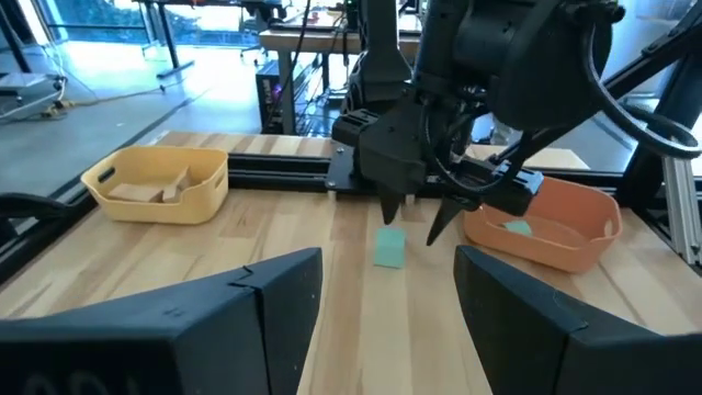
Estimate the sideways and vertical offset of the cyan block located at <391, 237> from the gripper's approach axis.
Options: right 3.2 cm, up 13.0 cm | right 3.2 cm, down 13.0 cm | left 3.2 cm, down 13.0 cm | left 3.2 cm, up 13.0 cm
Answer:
right 3.2 cm, down 13.0 cm
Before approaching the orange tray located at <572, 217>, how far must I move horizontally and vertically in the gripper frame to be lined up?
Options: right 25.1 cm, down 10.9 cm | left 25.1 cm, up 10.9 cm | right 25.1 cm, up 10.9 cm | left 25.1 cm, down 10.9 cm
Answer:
right 25.1 cm, down 10.9 cm
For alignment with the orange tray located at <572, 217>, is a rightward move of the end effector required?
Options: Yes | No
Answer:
Yes
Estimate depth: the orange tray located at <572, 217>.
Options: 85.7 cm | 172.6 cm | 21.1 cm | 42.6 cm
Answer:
42.6 cm
